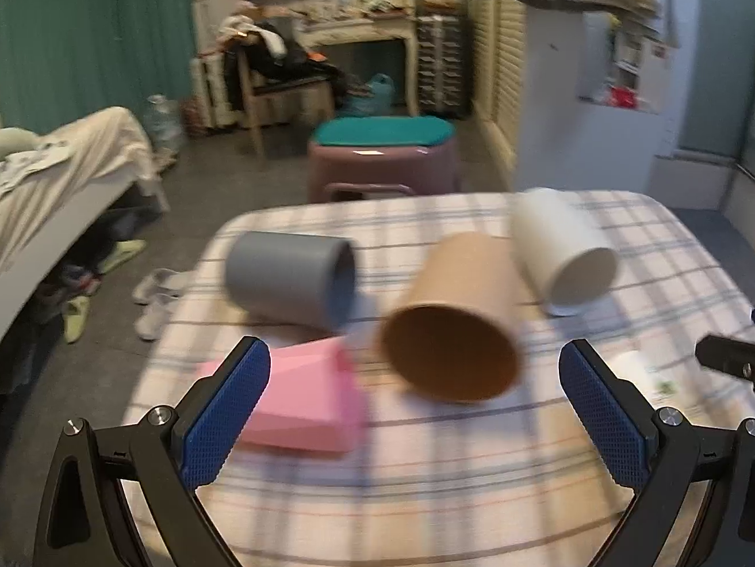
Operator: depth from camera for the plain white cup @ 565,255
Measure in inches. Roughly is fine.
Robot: 9 inches
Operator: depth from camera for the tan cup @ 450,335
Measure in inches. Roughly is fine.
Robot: 10 inches
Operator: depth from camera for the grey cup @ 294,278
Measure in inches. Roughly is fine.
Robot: 9 inches
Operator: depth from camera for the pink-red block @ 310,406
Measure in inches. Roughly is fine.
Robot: 6 inches
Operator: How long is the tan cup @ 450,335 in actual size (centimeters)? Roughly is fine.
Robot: 11 centimeters
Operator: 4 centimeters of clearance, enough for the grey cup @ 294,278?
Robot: no
